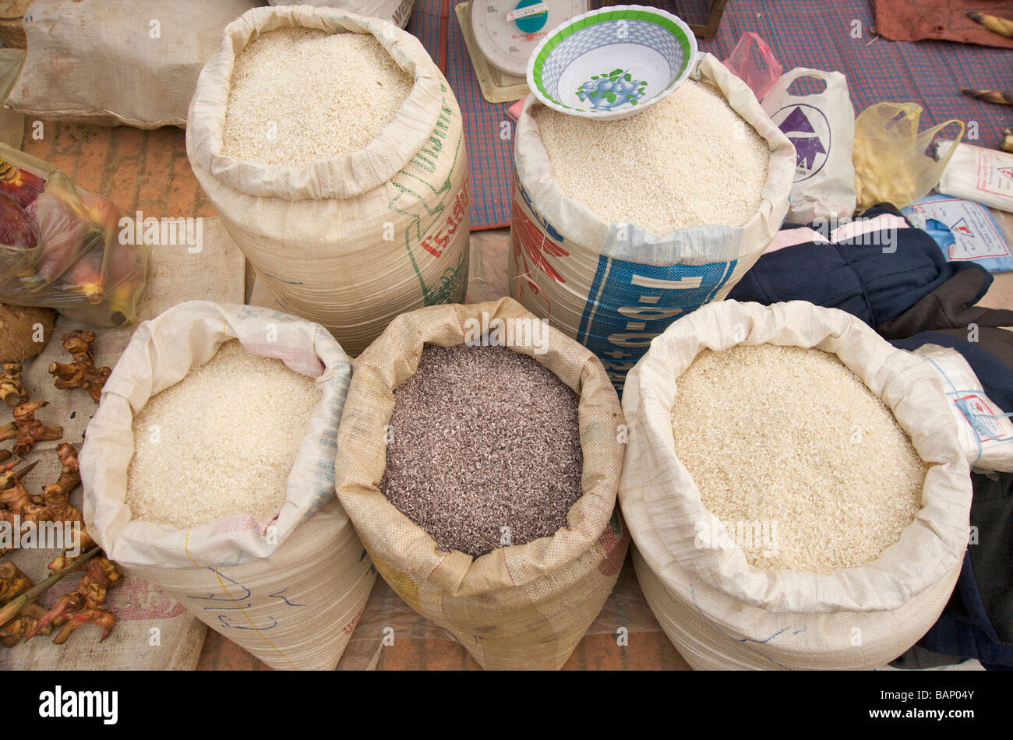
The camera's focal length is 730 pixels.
How far off is the spot at pixel (601, 457) from whoever took this picture? No need to be exact. Write numbers in words.
Answer: Thirty-three inches
How far is the woven plastic sack at (510, 577) located from the folded navy blue cloth at (856, 273)? No need to be exact. Write numbers in words.
Answer: Thirty inches
Distance from the rolled sack rim at (686, 504) to the spot at pixel (284, 221)? No need to be exact. Write numbers in words.
Answer: Twenty-two inches
Tell me the distance between the camera and the spot at pixel (251, 177). No need to be exact. Write numbers in words.
Answer: Thirty-four inches
What's the range from the camera to the red plastic bag at (753, 64)? No need to be exact. Write numbers in words.
Answer: Fifty-six inches
